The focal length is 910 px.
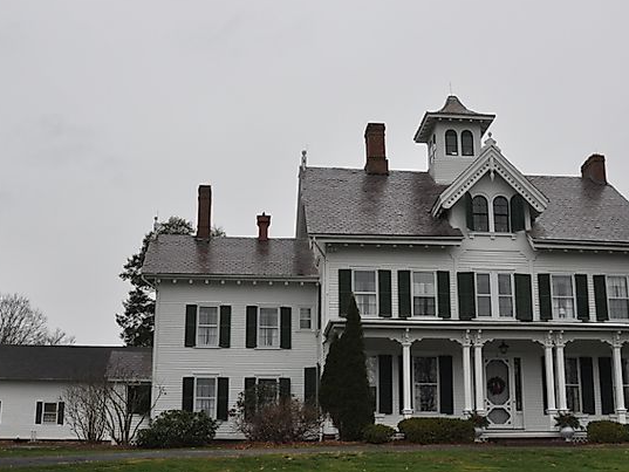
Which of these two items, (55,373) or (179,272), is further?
(55,373)

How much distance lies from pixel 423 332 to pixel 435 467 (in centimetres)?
1022

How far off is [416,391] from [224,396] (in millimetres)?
6756

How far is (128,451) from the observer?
24203mm

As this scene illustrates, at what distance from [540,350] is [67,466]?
59.2ft

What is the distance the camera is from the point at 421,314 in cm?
3087

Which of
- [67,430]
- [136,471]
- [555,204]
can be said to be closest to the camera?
[136,471]

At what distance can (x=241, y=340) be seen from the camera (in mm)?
32409

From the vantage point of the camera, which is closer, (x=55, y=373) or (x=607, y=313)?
(x=607, y=313)

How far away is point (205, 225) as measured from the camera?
35971 millimetres

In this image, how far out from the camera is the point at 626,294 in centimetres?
3205

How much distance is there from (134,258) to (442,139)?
26127 millimetres

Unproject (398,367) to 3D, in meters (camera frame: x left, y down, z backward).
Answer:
(-2.89, 4.49, -30.84)

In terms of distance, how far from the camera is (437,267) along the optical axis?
31329 millimetres

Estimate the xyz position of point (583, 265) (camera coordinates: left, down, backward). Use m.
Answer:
(-9.57, 1.04, -32.04)

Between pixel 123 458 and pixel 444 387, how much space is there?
13.4 metres

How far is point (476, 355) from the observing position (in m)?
29.5

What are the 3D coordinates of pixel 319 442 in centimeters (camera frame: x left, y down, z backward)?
(-14, 607, -2653)

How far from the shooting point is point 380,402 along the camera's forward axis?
30.2 m

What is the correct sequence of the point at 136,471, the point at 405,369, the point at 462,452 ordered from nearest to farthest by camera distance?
the point at 136,471 < the point at 462,452 < the point at 405,369

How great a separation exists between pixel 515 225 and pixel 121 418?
15089 mm

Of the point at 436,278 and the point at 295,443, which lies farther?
the point at 436,278

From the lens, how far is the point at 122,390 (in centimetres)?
3591
